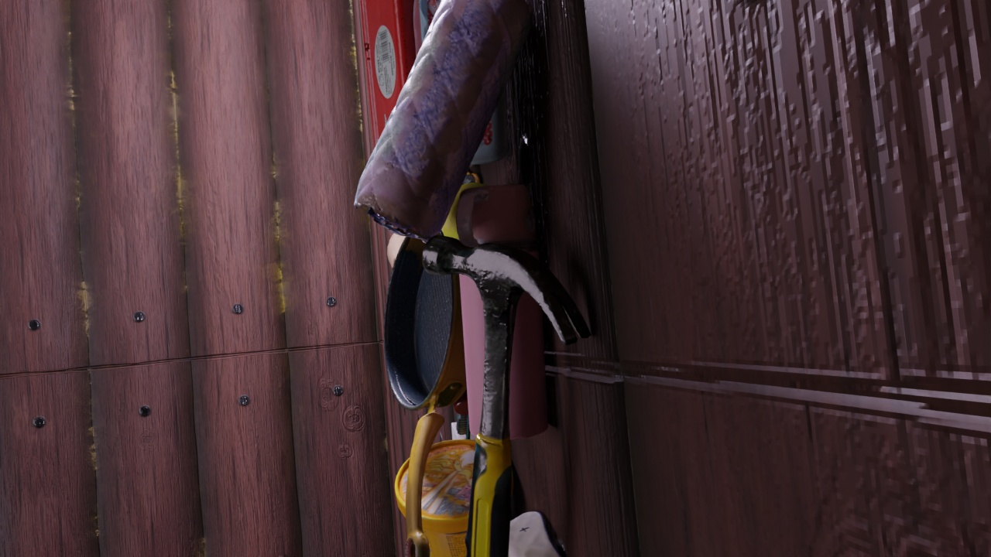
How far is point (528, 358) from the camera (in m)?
0.530
